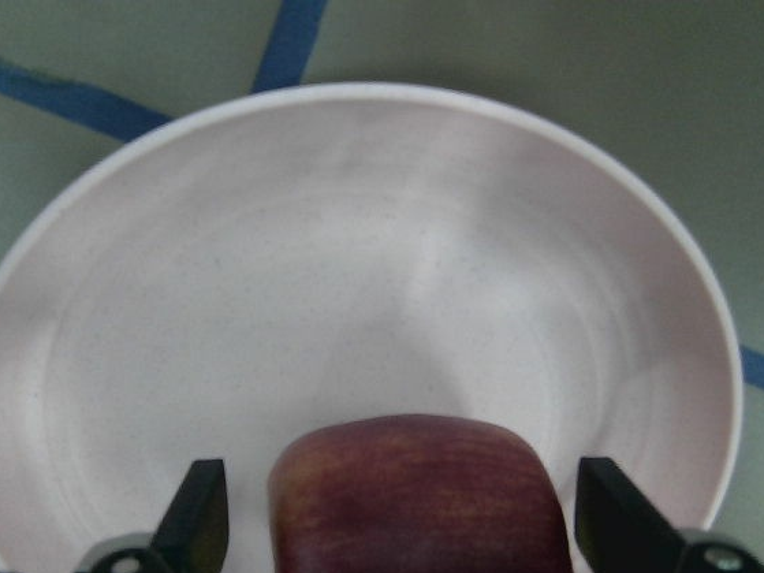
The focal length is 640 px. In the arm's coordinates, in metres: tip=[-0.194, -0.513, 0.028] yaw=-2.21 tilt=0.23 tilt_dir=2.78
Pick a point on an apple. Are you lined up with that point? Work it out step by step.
Apple: pixel (420, 536)
Going straight down, the gripper lands at: (400, 481)
Gap right in the picture ≈ 0.000 m
Gap up in the picture ≈ 0.014 m (measured in the arm's xy plane; from this camera angle, the point appears below the landing spot)
Picture right, in the arm's axes = (cos(yaw), sin(yaw)) = (cos(-2.21), sin(-2.21)) = (-0.597, -0.803)
Picture up, in the arm's axes = (-sin(yaw), cos(yaw)) = (0.803, -0.597)
Move = gap right × picture right + gap up × picture up = 0.000 × (-0.597, -0.803) + 0.014 × (0.803, -0.597) = (0.011, -0.008) m
Goal = tip + move = (-0.194, -0.513) + (0.011, -0.008) = (-0.183, -0.521) m
Distance to move = √(0.011² + (-0.008)²) = 0.014 m
Lined up (within 0.02 m)? 0.014 < 0.02, so yes
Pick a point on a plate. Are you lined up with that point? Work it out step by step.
Plate: pixel (298, 260)
Going straight down, the gripper lands at: (400, 481)
Gap right in the picture ≈ -0.024 m
Gap up in the picture ≈ 0.049 m
Picture right, in the arm's axes = (cos(yaw), sin(yaw)) = (cos(-2.21), sin(-2.21)) = (-0.597, -0.803)
Picture up, in the arm's axes = (-sin(yaw), cos(yaw)) = (0.803, -0.597)
Move = gap right × picture right + gap up × picture up = -0.024 × (-0.597, -0.803) + 0.049 × (0.803, -0.597) = (0.054, -0.010) m
Goal = tip + move = (-0.194, -0.513) + (0.054, -0.010) = (-0.140, -0.523) m
Distance to move = √(0.054² + (-0.010)²) = 0.055 m
Lined up (within 0.02 m)? 0.055 ≥ 0.02, so no
